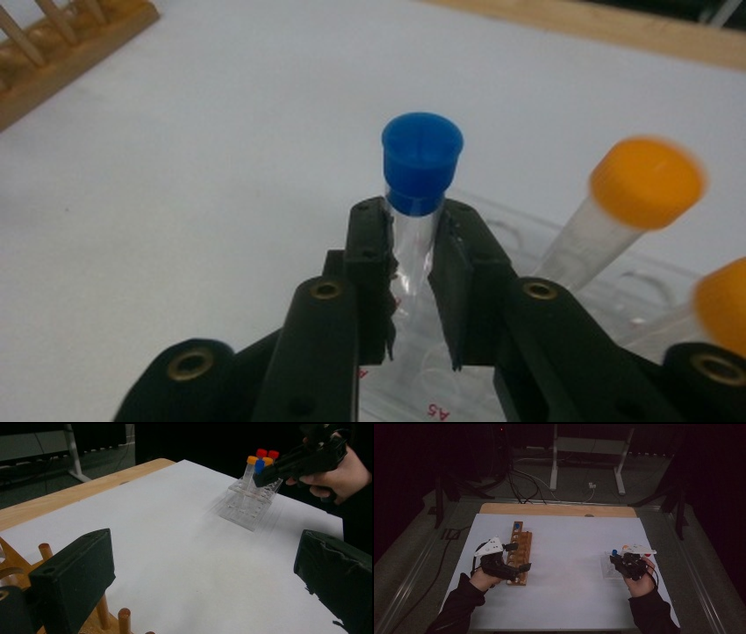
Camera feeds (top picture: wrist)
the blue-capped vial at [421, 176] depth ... 0.068m.
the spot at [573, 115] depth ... 0.268m.
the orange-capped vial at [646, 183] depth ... 0.086m.
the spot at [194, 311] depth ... 0.194m.
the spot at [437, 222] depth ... 0.091m.
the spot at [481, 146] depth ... 0.253m.
